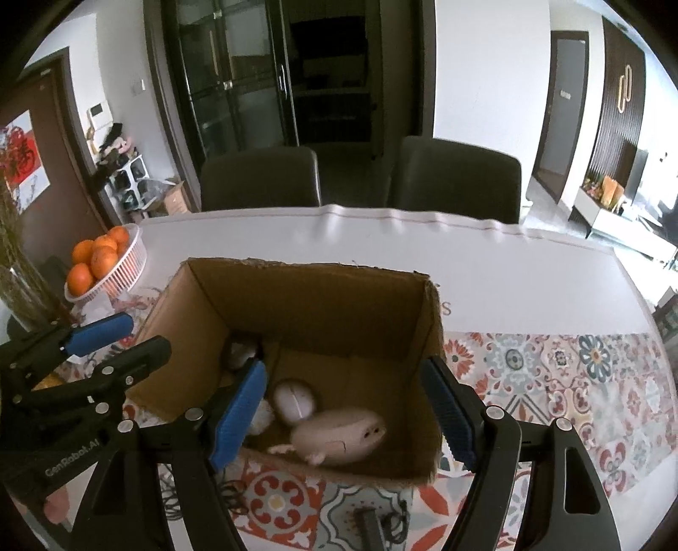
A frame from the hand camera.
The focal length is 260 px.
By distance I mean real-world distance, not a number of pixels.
The spot at pixel (220,290) and the spot at pixel (402,221) are thirty-eight centimetres apart.
The spot at pixel (362,405) and the spot at pixel (512,162) are seventy centimetres apart.
The spot at pixel (305,97) and the spot at pixel (450,432) are three hundred twenty-three centimetres apart.
The z-distance from the camera to the spot at pixel (305,97) is two hundred thirty-four centimetres.
Between the spot at pixel (402,221) and the spot at pixel (406,171), the nearer to the camera turns out to be the spot at pixel (402,221).
Behind the spot at pixel (362,405), at a greater camera distance, sits the spot at pixel (512,162), by twenty-seven centimetres.
Of the pair the spot at pixel (220,290) and the spot at pixel (450,432), the one farther out is the spot at pixel (220,290).
